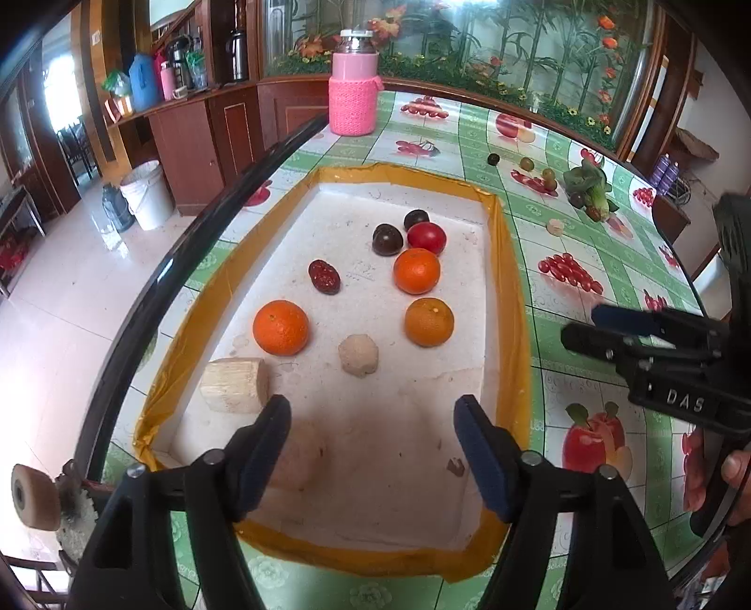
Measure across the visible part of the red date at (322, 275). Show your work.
Real size ≈ 3.0 cm
Endpoints: (312, 261), (336, 293)
Apparent size = √((336 - 312)² + (293 - 261)²) = 40 px
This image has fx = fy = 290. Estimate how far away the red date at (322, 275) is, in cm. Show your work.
Depth = focal length × real size / apparent size = 290 × 3.0 / 40 = 21.8 cm
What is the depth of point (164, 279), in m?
0.198
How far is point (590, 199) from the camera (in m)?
0.343
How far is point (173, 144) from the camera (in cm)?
99.4
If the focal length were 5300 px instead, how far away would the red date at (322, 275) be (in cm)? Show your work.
Depth = focal length × real size / apparent size = 5300 × 3.0 / 40 = 397.5 cm
